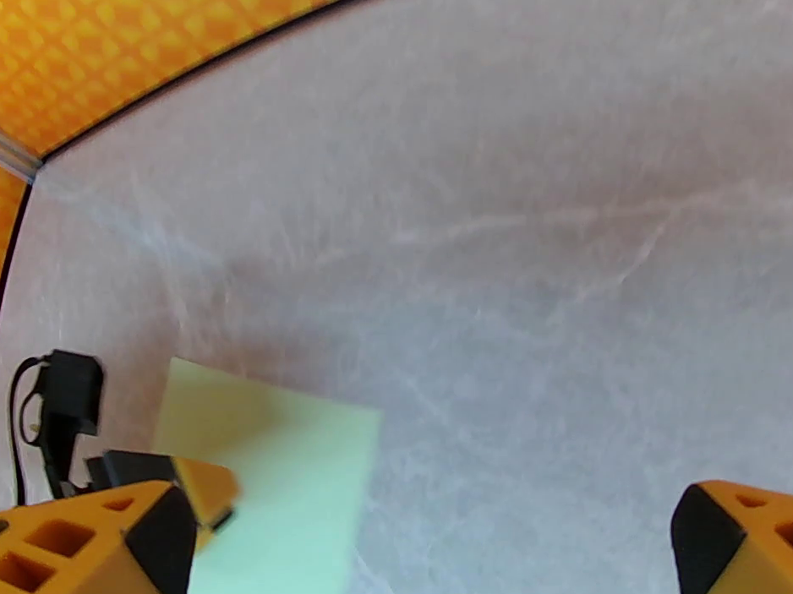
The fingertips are 18.8 cm off the table.
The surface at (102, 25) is 10.5 cm above the table.
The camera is 28.1 cm above the table.
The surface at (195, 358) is 0.0 cm above the table.
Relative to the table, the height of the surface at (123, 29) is 8.4 cm.
